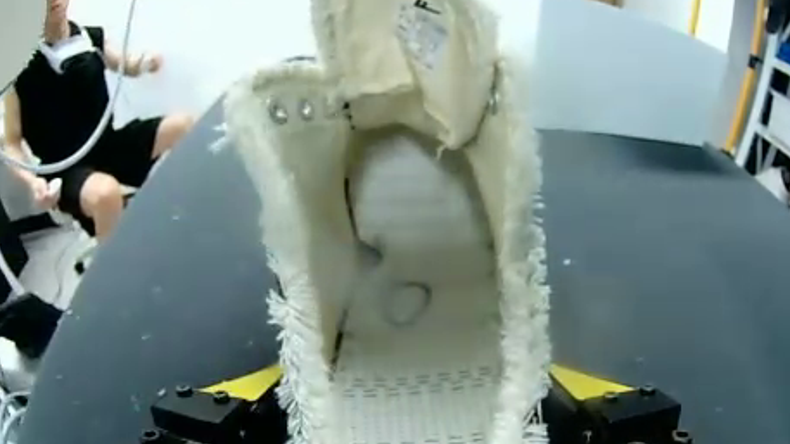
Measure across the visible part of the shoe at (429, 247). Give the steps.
Real span ≈ 7.4 cm
Edge pixels: (275, 278), (541, 226)
Span in pixels = √((541 − 275)² + (278 − 226)²) = 271 px
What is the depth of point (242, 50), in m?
1.253
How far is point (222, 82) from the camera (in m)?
1.315
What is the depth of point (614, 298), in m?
0.166
